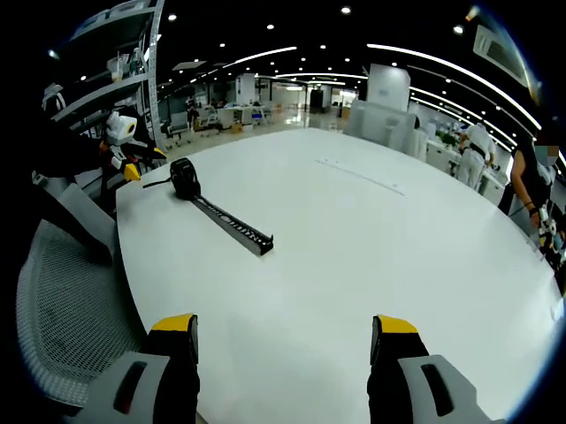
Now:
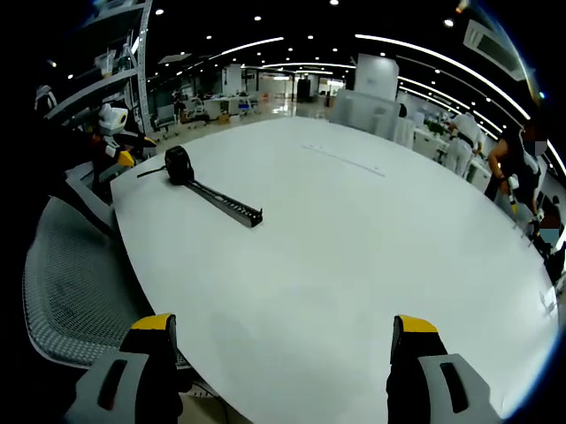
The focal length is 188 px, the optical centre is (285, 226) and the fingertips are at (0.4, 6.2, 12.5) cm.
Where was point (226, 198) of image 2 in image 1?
[234, 219]
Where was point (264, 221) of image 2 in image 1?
[275, 250]
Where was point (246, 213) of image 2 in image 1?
[255, 238]
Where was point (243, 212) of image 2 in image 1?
[252, 237]
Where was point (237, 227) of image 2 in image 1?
[245, 254]
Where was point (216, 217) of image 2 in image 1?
[222, 241]
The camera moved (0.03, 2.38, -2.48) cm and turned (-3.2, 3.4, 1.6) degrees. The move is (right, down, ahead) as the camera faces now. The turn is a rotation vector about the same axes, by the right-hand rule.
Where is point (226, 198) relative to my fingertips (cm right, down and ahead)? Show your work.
Match in image 1: (234, 219)
Lens distortion: too large to triangulate
Estimated depth ≈ 32.8 cm
Right of the camera ≈ -10.6 cm
Down from the camera ≈ -5.1 cm
Offset = (right, down, depth) - fingertips = (-10.6, -5.1, 32.8) - (0.4, 6.2, 12.5) = (-11.0, -11.3, 20.3) cm
Between the fingers? no
